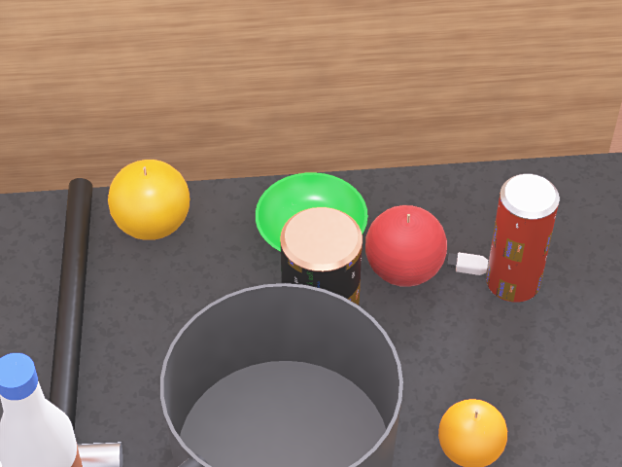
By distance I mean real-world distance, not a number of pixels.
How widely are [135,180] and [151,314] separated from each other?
13.1 centimetres

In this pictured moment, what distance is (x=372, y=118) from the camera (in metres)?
1.775

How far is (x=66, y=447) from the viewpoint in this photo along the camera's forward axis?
1031 millimetres

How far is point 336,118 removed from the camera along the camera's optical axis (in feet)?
5.802

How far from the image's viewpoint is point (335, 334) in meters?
1.194

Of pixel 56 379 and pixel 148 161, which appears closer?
pixel 56 379

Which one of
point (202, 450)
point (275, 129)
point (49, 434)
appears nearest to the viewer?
point (49, 434)

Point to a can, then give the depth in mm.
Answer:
(323,252), 1192 mm

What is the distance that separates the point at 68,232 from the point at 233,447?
0.288m

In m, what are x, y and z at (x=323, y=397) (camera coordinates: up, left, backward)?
(-0.149, -0.011, -1.220)

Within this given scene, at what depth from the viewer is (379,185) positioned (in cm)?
138.9

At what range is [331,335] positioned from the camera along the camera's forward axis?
1.198 meters

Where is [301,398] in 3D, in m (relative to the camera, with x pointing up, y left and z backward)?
(-0.150, 0.008, -1.219)

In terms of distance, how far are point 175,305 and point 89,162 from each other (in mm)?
553

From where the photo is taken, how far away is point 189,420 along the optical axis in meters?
1.204

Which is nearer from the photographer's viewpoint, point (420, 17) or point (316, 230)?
point (316, 230)

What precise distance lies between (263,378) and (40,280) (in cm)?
25.1

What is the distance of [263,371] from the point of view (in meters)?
1.238
